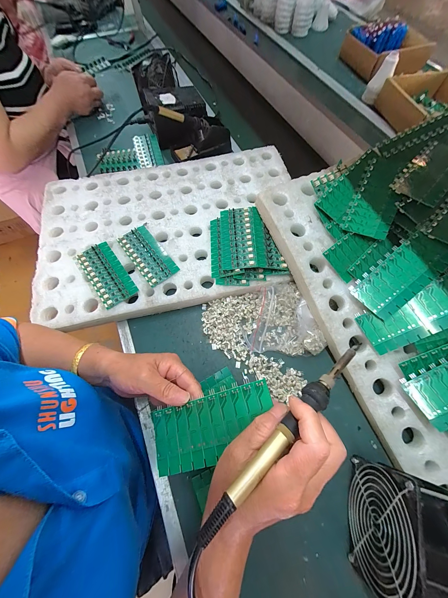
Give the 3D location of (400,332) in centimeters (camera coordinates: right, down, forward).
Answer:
(25.6, 4.9, 31.8)

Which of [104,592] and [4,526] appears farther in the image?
[104,592]

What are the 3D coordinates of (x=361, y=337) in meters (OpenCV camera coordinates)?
(0.217, 0.061, 0.346)

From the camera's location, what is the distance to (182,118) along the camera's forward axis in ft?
1.650

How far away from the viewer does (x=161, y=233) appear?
45.6cm

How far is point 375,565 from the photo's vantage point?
236 mm

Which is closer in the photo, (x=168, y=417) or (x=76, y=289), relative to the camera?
(x=168, y=417)

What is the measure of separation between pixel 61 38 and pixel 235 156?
0.988m

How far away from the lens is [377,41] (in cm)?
75.2

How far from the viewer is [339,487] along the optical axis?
30.9cm

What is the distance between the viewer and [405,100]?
2.224 feet

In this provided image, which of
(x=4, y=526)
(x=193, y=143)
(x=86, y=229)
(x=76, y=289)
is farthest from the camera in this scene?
(x=193, y=143)

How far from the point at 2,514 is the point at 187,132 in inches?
28.34

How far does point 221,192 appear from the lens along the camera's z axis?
50.1 cm

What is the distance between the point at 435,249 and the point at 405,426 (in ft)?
0.830

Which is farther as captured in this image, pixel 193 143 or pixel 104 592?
pixel 193 143

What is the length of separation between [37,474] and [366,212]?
1.633 feet

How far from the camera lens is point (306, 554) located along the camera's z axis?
11.19 inches

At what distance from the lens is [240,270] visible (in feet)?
1.297

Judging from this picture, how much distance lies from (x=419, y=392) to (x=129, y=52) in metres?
1.369

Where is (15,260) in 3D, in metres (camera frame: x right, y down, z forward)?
(-1.342, -0.249, 1.408)

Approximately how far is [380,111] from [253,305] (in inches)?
32.47

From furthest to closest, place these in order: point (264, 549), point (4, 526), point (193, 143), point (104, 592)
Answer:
point (193, 143) → point (264, 549) → point (104, 592) → point (4, 526)
